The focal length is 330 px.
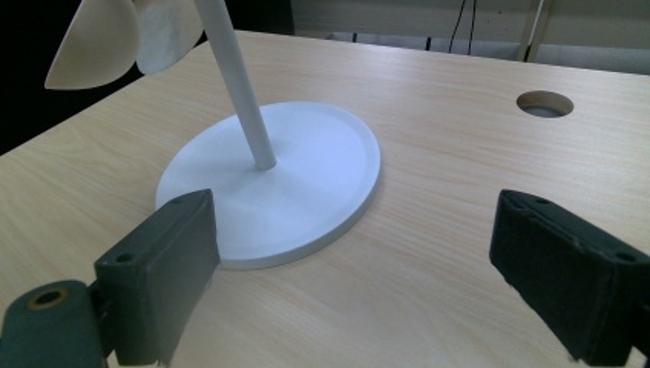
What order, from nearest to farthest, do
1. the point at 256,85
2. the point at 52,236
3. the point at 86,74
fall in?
1. the point at 86,74
2. the point at 52,236
3. the point at 256,85

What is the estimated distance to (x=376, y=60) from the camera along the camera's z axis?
45.3 centimetres

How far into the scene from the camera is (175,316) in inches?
2.72

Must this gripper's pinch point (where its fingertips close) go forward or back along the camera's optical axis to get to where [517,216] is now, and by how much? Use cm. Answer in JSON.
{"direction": "back", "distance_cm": 2.9}

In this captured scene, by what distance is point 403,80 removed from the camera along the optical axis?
404 mm

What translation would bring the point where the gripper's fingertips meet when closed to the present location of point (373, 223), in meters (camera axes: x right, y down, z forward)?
(0.029, 0.024, 0.144)

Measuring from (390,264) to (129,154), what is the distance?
1.052ft

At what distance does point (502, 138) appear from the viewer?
0.303 meters

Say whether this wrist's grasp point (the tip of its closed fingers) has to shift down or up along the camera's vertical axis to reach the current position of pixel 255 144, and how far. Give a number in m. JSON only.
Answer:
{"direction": "up", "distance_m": 0.040}

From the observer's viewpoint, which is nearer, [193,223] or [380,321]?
[193,223]

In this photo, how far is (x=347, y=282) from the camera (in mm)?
223

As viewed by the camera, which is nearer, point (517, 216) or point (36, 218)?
point (517, 216)

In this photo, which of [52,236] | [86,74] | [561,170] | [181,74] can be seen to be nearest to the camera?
[86,74]

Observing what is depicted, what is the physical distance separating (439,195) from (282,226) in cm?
12.6

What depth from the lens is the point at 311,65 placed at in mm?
473

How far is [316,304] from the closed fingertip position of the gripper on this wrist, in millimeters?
127

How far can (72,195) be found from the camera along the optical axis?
0.340 meters

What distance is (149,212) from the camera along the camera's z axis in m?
0.303

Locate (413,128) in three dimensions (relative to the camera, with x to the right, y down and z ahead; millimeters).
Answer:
(89, -56, 334)

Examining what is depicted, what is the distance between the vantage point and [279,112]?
1.207 feet

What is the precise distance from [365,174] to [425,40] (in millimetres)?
1609

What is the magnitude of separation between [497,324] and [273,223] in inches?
6.36

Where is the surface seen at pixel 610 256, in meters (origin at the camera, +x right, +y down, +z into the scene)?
(0.053, 0.014, 0.061)

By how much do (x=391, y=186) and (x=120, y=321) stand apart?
9.48 inches

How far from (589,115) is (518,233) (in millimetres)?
309

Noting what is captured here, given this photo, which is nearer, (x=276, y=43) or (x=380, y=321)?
(x=380, y=321)

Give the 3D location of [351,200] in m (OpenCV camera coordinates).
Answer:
(0.021, 0.013, 0.260)
